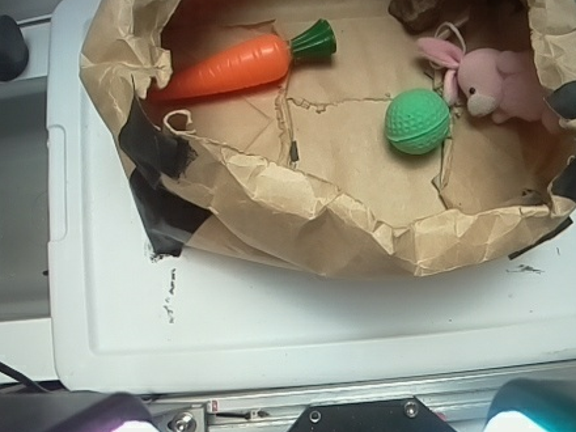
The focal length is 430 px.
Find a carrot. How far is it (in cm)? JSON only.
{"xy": [232, 66], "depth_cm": 28.1}
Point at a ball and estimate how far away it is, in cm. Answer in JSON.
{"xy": [416, 122], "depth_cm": 26.6}
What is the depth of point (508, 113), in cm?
27.5
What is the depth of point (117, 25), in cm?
20.2
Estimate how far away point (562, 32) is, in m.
0.194
